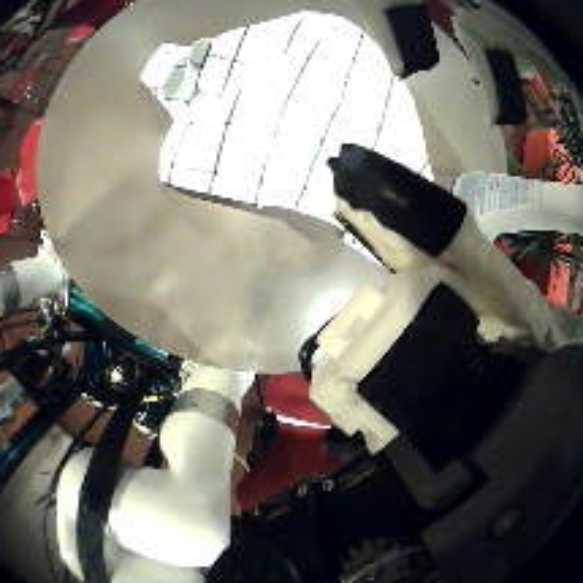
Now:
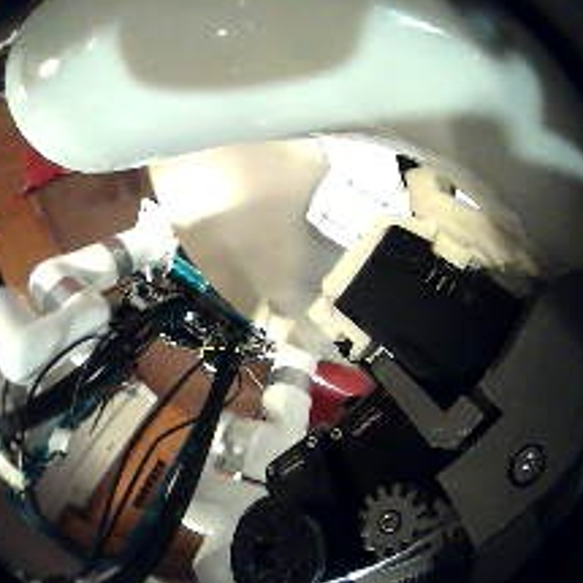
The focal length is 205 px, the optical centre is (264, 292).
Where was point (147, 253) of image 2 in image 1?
[38, 281]
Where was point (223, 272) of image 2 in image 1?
[99, 283]
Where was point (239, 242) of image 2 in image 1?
[108, 240]
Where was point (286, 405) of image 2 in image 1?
[186, 445]
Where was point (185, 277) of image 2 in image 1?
[84, 314]
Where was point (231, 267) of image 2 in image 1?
[105, 273]
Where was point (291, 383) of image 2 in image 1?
[193, 414]
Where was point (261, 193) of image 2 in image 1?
[121, 179]
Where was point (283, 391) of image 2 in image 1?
[181, 426]
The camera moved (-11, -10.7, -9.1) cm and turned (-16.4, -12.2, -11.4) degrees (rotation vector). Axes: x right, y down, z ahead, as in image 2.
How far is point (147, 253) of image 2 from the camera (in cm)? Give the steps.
Same point in image 1: (38, 281)
Lens distortion: too large to triangulate
Depth by eye: about 42.2 cm
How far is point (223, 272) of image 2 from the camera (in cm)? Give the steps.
Same point in image 1: (99, 283)
Lens distortion: too large to triangulate
Depth by eye: about 39.4 cm
